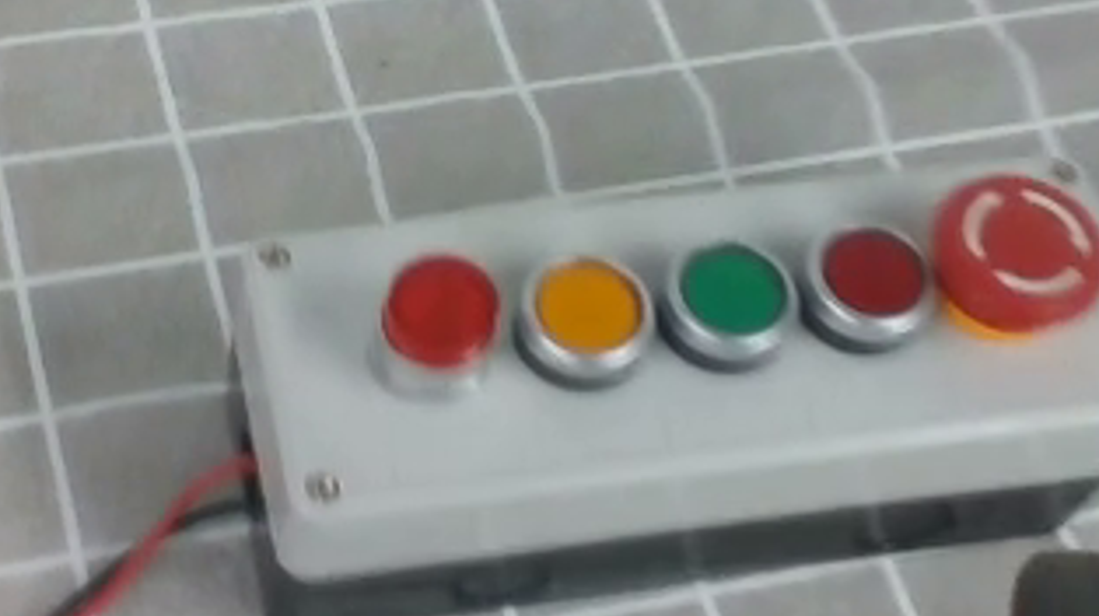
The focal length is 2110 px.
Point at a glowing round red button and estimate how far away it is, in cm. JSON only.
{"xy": [439, 313], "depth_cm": 44.1}
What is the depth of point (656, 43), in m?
0.599
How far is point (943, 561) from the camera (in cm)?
51.6
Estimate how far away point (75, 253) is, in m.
0.540
